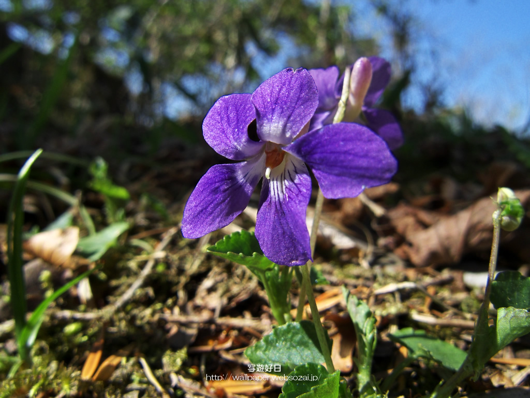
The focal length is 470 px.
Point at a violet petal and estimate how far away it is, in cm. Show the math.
Pixel: (285, 214)
Opposite edges: (283, 264), (287, 154)
Size in the image = √((287 - 283)² + (264 - 154)²) = 110 px
Physical size ≈ 1.2 cm
Distance from the camera = focal length × physical size / size in the image = 470 × 1.2 / 110 = 5.1 cm
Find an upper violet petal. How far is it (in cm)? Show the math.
Pixel: (346, 158)
Opposite edges: (284, 147), (396, 169)
Size in the image = √((396 - 284)² + (169 - 147)²) = 114 px
Physical size ≈ 1.1 cm
Distance from the camera = focal length × physical size / size in the image = 470 × 1.1 / 114 = 4.5 cm
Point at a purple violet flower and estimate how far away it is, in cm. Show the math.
Pixel: (280, 163)
Opposite edges: (185, 209), (365, 127)
Size in the image = √((365 - 185)² + (209 - 127)²) = 198 px
Physical size ≈ 2.1 cm
Distance from the camera = focal length × physical size / size in the image = 470 × 2.1 / 198 = 5.0 cm
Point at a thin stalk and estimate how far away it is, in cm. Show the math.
Pixel: (312, 242)
Opposite edges: (327, 369), (347, 68)
Size in the image = √((347 - 327)² + (369 - 68)²) = 302 px
Physical size ≈ 3.5 cm
Distance from the camera = focal length × physical size / size in the image = 470 × 3.5 / 302 = 5.4 cm
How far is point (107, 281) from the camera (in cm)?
9.0
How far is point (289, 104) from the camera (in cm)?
4.9
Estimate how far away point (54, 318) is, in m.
0.08
